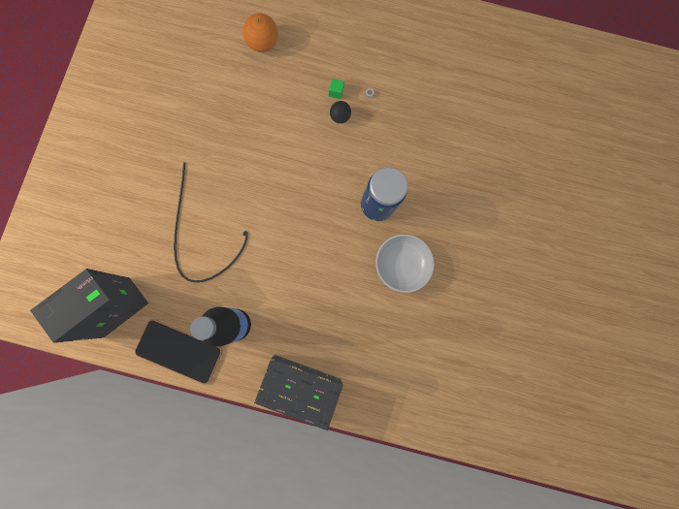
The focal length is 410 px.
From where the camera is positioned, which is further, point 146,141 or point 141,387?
point 141,387

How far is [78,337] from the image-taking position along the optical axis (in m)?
0.640

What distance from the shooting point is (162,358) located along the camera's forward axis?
0.727 m

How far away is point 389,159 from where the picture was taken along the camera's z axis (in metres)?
0.823

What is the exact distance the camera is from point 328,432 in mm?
1274

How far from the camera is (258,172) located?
800 millimetres

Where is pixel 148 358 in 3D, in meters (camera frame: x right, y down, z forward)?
(-0.346, 0.188, 0.726)

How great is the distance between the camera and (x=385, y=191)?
68.3cm

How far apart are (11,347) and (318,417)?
1.192 meters

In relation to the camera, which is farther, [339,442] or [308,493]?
[339,442]

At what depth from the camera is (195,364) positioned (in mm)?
730

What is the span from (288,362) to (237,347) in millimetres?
106

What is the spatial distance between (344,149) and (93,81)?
52.6 centimetres

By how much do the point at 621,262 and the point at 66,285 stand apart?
989mm

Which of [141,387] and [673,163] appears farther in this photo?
[141,387]

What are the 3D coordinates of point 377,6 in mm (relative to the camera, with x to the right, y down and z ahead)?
(80, -529, 873)

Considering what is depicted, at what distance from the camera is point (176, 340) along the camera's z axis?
0.733 m
